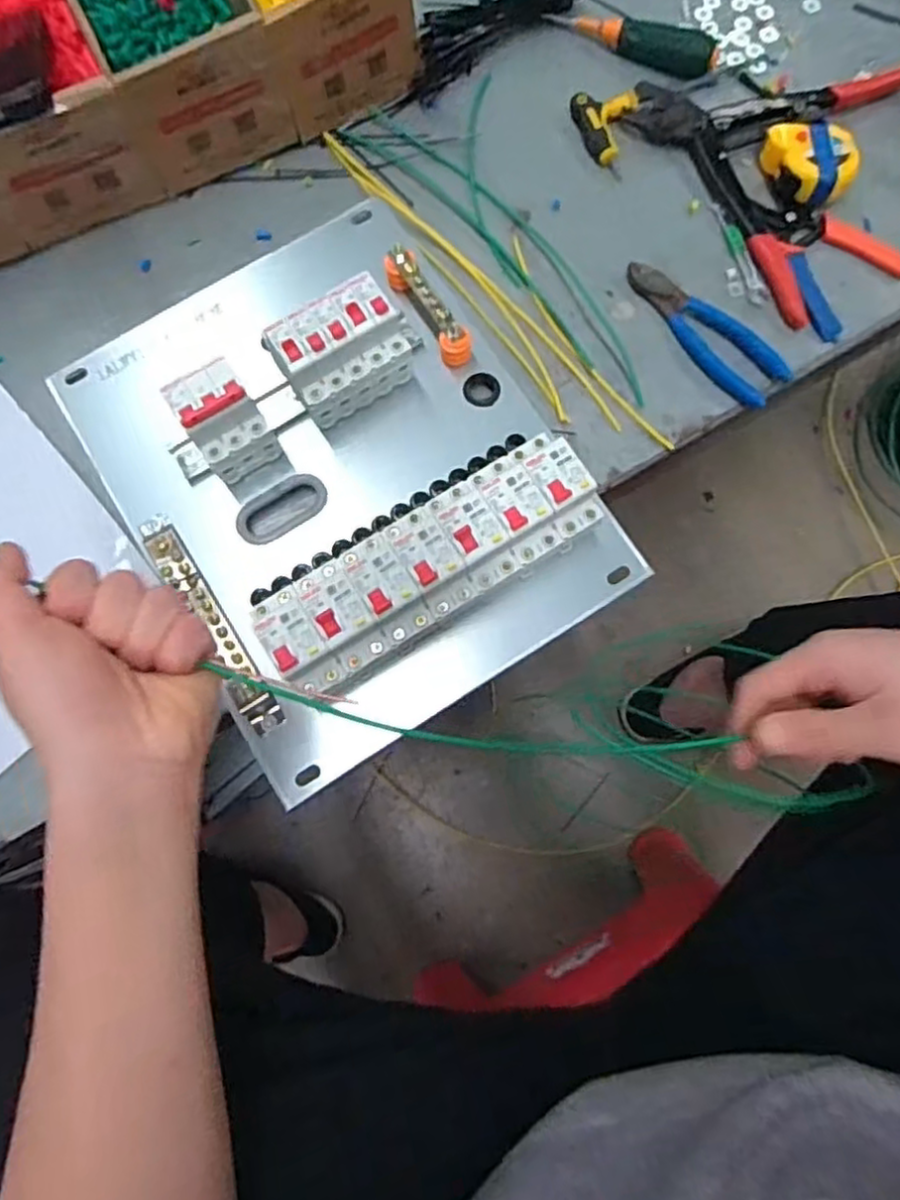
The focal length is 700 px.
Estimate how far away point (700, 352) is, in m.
0.580
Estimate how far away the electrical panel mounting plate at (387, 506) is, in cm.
52.3
